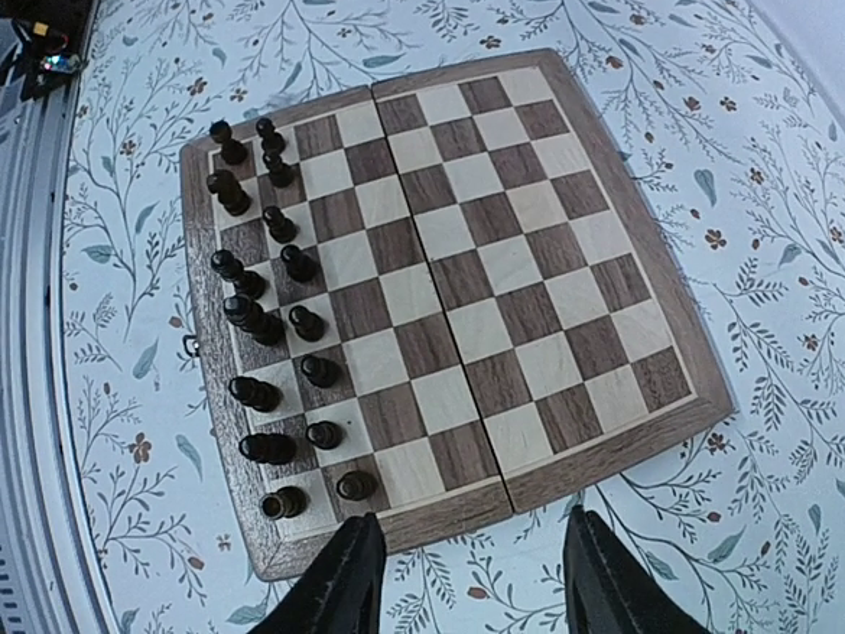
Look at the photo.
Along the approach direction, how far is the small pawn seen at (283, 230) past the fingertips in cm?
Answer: 19.6
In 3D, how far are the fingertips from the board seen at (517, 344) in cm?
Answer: 17.3
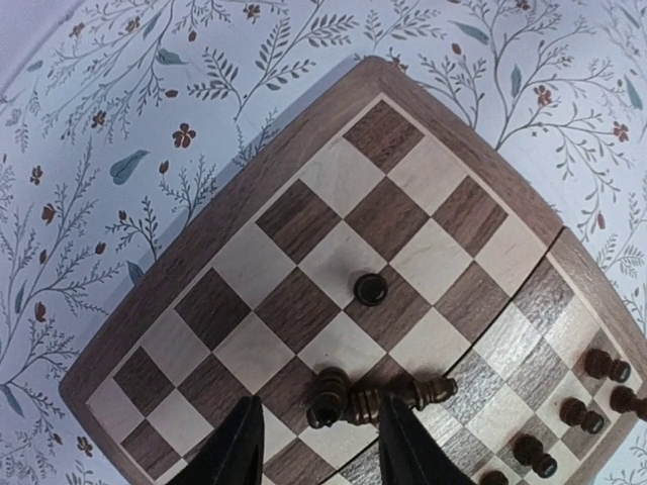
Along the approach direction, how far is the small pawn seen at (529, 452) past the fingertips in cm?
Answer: 1.0
